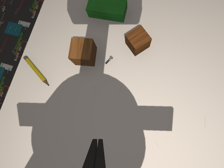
Seen from the camera, of pixel x=96, y=36 and the cube seen at x=137, y=40 the further one is pixel x=96, y=36.
Seen from the camera, of the block seen at x=83, y=51 and pixel x=71, y=27 the further one is pixel x=71, y=27.
The distance separating the cube seen at x=137, y=40 and pixel x=53, y=74 is roughly 224 mm.
The distance from the camera to pixel x=115, y=134 is 353 mm.
